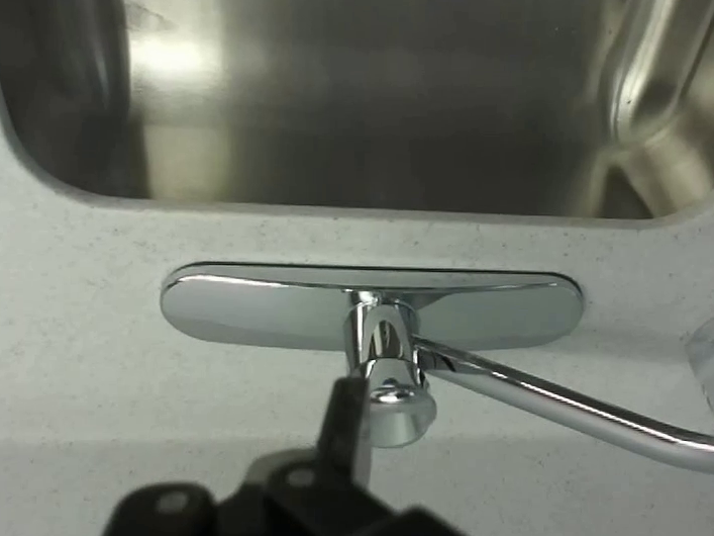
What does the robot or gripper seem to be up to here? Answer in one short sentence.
It seems to be reaching toward the faucet, perhaps to work its handle.
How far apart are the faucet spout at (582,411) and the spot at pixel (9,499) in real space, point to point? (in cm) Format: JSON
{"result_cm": 37.6}
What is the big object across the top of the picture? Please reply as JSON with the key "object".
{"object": "metal sink basin"}
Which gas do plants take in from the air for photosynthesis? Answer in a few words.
Carbon dioxide
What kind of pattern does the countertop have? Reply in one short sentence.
The pale countertop is covered in fine speckles.
